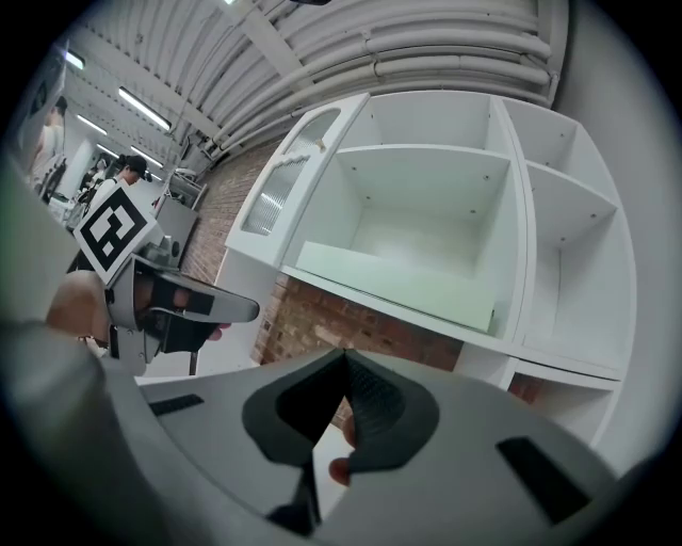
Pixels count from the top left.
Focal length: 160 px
Measured from the camera, the spot at (223, 180) sits behind the spot at (476, 317) by 1542mm.
The pale green flat board at (394, 287) is at a depth of 216mm.
Along the camera's viewing axis, the spot at (222, 146) is 1598mm out.
